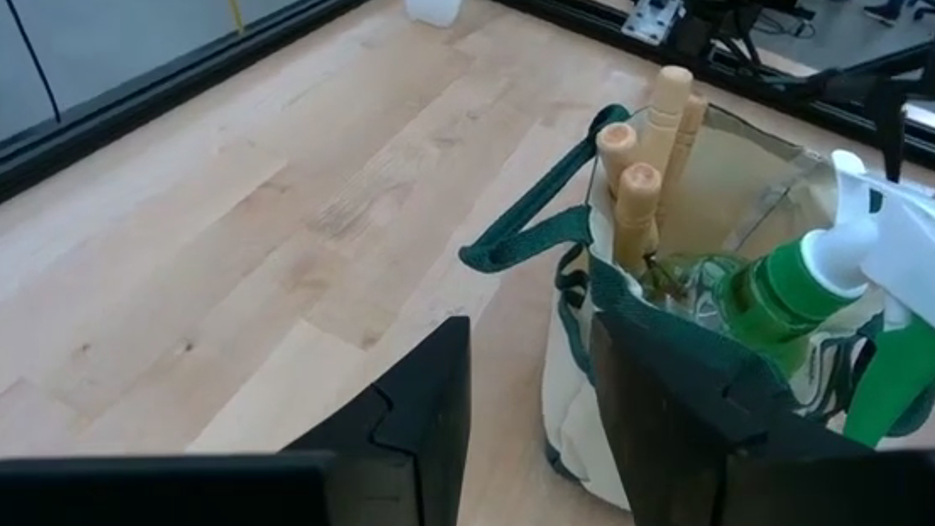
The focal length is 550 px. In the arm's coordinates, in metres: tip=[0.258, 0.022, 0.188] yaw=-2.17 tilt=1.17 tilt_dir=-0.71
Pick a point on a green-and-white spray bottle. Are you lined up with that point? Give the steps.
Green-and-white spray bottle: at (869, 279)
Where the gripper would land, going straight down: below the image
Error right in the image: about 0.136 m
Error up in the image: about 0.060 m
Image right, in the arm's axes = (cos(yaw), sin(yaw)) = (cos(-2.17), sin(-2.17)) = (-0.564, -0.826)
Image up, in the arm's axes = (-sin(yaw), cos(yaw)) = (0.826, -0.564)
Move = error right * image right + error up * image up = 0.136 * (-0.564, -0.826) + 0.060 * (0.826, -0.564) = (-0.027, -0.146) m
New position = tip + move = (0.258, 0.022) + (-0.027, -0.146) = (0.231, -0.124) m
Length of the move = sqrt((-0.027)^2 + (-0.146)^2) = 0.148 m
Lined up (within 0.02 m)? 0.148 >= 0.02, so no
